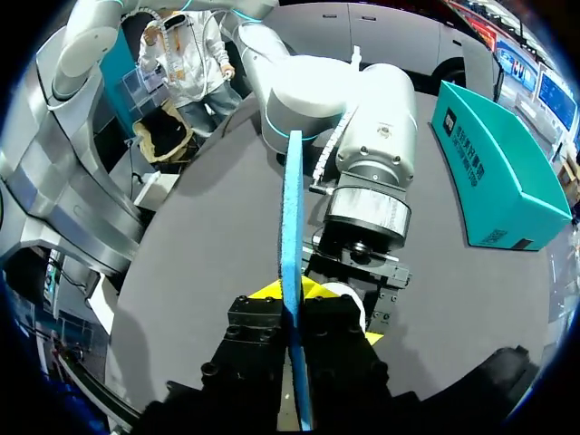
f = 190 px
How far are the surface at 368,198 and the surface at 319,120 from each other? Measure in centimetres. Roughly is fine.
15
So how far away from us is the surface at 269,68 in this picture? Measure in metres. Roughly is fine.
0.27
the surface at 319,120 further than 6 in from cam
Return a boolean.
true
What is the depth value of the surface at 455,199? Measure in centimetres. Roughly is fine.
26
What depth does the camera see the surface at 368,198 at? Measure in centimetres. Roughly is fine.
12
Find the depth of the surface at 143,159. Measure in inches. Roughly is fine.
34
